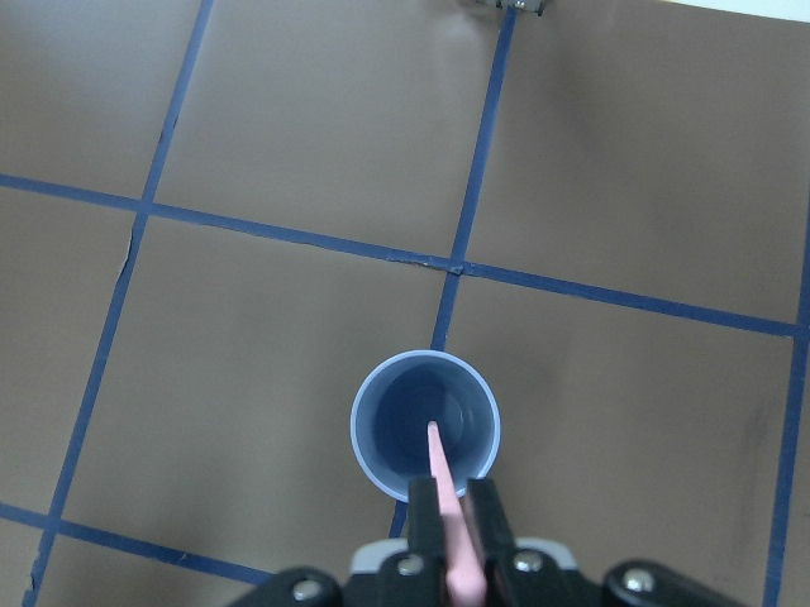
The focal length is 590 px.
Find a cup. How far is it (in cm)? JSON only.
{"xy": [420, 386], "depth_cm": 39.6}
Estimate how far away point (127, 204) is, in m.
0.46
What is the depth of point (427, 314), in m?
0.42
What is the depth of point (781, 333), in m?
0.40
